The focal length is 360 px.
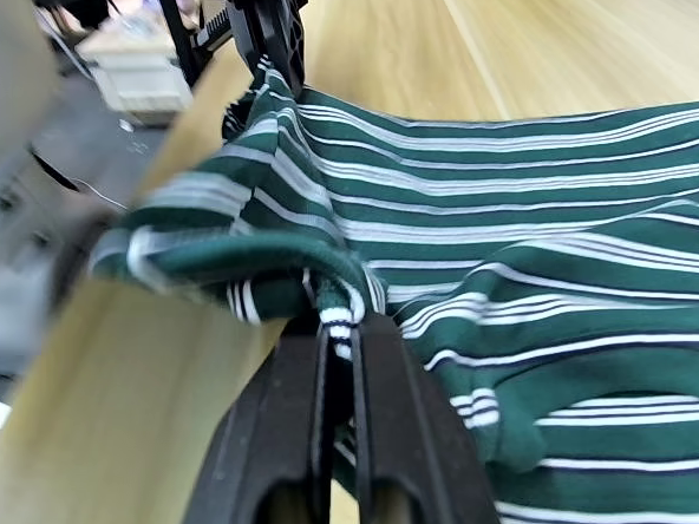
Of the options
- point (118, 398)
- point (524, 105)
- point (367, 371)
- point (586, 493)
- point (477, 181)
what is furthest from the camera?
point (524, 105)

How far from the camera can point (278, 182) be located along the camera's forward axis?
150 mm

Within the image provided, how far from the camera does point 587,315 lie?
14.0cm

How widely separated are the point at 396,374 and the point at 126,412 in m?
0.122

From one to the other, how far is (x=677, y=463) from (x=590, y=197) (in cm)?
13.0

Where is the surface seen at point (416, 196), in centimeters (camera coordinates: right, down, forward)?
(3.6, -3.5, 19.5)

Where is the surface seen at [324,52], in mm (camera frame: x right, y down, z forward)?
(-24, -197, 350)

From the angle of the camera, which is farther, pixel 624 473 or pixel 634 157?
pixel 634 157

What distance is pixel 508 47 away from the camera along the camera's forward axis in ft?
1.132

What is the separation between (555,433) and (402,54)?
1.096 ft

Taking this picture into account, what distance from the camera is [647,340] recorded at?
133 mm

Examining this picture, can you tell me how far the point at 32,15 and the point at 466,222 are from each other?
0.750ft

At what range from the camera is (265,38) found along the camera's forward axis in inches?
8.16

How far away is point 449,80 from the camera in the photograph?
0.998 feet

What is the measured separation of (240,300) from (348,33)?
38.0cm

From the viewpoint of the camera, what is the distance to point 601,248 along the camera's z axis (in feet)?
0.531

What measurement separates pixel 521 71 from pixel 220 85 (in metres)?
0.254

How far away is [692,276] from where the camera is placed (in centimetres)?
15.4

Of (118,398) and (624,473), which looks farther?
(118,398)

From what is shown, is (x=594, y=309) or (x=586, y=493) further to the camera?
(x=594, y=309)

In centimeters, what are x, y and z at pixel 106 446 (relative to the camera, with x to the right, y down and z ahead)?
(-8.8, 6.7, 12.6)

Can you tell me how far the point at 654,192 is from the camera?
193 millimetres

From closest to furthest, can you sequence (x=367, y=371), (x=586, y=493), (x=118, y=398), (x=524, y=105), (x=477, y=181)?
1. (x=367, y=371)
2. (x=586, y=493)
3. (x=118, y=398)
4. (x=477, y=181)
5. (x=524, y=105)
